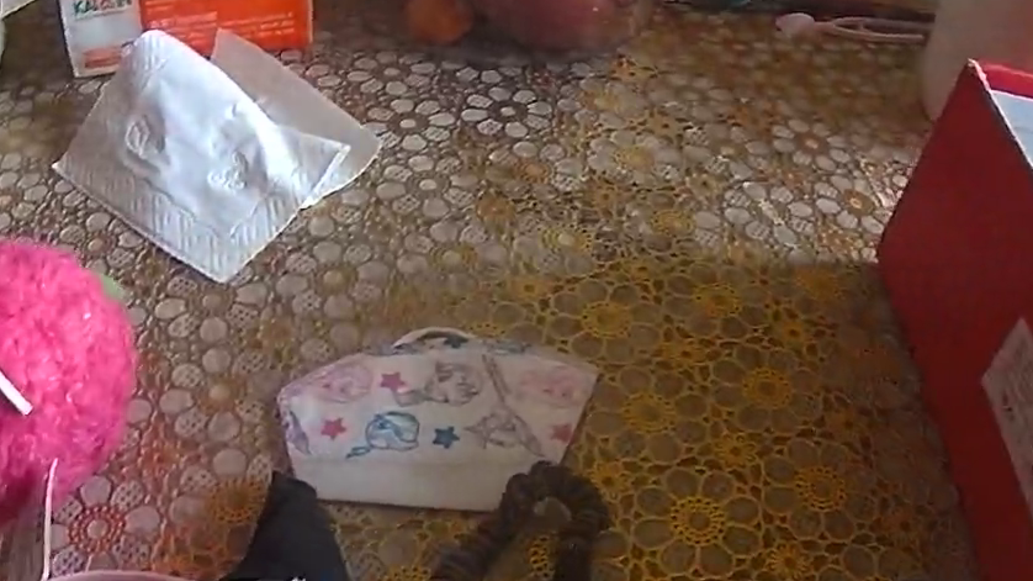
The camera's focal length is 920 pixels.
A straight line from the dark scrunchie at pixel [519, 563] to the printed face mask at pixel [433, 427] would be 56 mm long.
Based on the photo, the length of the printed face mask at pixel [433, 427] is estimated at 103 mm.
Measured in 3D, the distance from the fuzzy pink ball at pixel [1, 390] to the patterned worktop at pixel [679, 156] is 311 mm.
